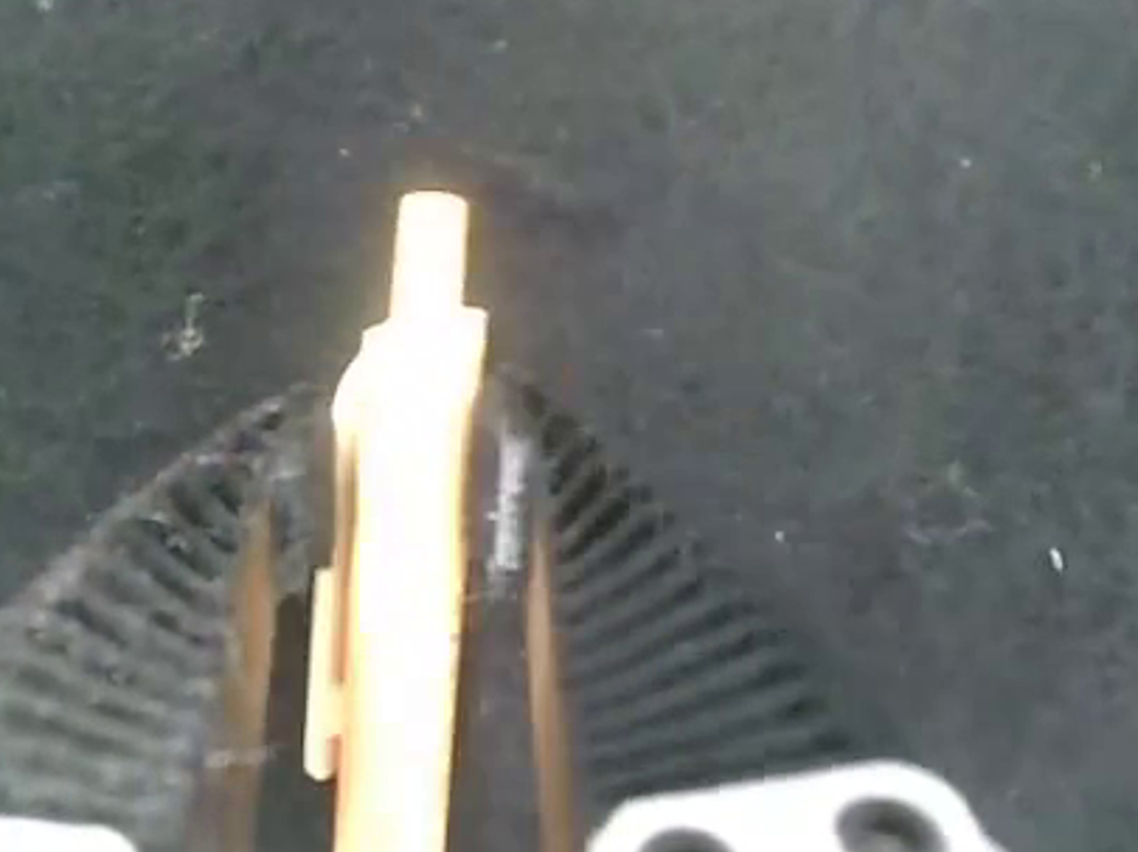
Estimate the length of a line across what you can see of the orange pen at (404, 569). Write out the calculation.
Physical size ≈ 1.3 cm
Edges: (333, 564), (468, 575)
Apparent size = √((468 - 333)² + (575 - 564)²) = 135 px
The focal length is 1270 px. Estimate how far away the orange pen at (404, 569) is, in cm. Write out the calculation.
Depth = focal length · physical size / apparent size = 1270 · 1.3 / 135 = 12.2 cm
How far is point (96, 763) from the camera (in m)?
0.08
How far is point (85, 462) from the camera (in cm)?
12.5
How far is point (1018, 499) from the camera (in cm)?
12.9
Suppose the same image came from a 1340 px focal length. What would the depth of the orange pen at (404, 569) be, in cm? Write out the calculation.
Depth = focal length · physical size / apparent size = 1340 · 1.3 / 135 = 12.9 cm
